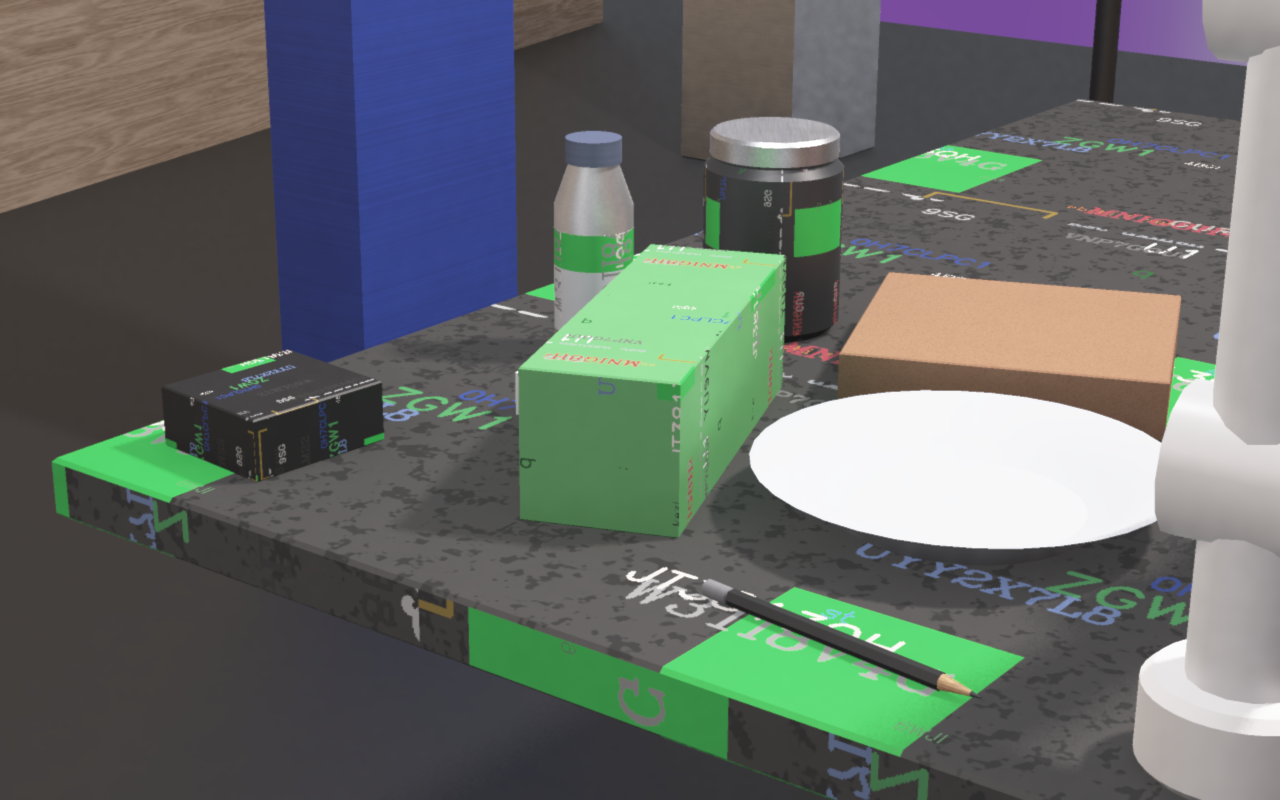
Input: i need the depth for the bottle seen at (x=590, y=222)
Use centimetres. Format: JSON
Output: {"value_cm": 111.8}
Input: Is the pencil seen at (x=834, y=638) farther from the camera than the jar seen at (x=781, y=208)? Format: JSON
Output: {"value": false}
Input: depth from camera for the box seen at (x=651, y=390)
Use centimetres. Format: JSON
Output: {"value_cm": 90.2}
